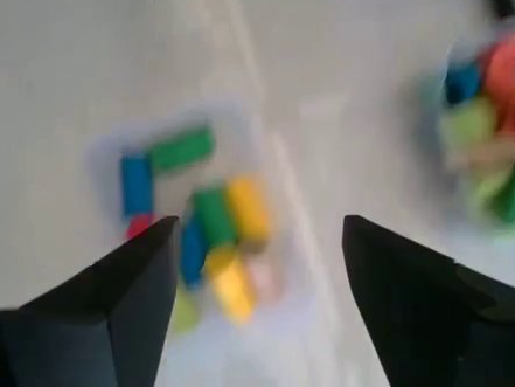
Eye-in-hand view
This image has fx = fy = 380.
Turn the image upside down: which of the blue cylinder near <193, 244> or the green block near <188, 147> would now appear higher?
A. the green block
B. the blue cylinder
Answer: B
Would pushing the green block near <188, 147> toward the gripper mean moving it leftward in the camera's view?
A. yes
B. no
Answer: B
A person facing the same way as the camera: which side of the blue block near <136, 175> is the yellow block near <242, 189> on for them, left or right?
A. right
B. left
Answer: A
Imagine arms parked at each side of the frame. Which arm, left or right, would need to stretch less to reach the blue block near <136, 175>?
A. left
B. right
Answer: A
